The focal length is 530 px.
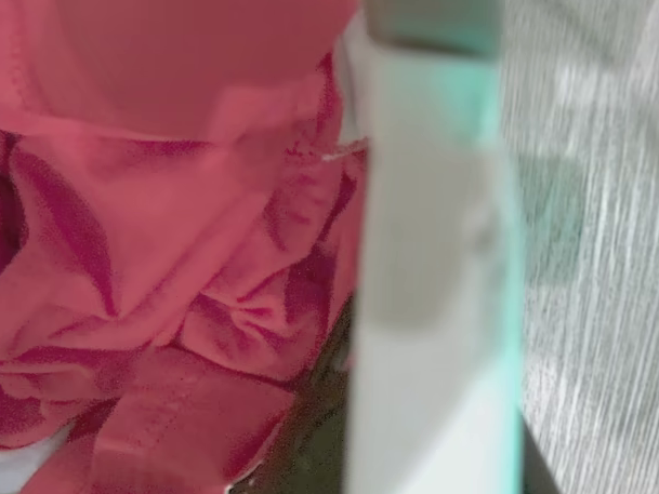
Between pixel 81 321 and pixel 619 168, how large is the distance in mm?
192

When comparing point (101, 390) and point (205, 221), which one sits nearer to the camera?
point (205, 221)

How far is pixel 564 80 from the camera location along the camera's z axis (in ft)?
0.584

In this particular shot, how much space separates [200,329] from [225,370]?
17 mm

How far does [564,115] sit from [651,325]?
8.6cm

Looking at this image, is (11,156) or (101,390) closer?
(11,156)

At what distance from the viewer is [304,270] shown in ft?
0.614

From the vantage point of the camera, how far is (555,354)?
7.91 inches

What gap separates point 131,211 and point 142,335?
47mm

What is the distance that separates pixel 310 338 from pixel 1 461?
0.414 ft

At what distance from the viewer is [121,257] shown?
17.3 centimetres

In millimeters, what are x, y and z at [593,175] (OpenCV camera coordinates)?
(95, -26, 182)

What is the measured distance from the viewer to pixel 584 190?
18.4 cm

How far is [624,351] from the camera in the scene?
0.629ft

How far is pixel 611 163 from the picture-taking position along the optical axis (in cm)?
17.9

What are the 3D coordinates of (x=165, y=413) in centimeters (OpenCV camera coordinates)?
(-5.6, 5.7, 18.9)

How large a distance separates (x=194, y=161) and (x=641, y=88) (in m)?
0.148

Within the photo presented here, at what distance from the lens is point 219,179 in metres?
0.163

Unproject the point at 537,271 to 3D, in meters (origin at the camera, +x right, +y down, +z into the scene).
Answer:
(0.078, 0.009, 0.194)

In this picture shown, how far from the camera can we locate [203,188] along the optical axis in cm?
16.4
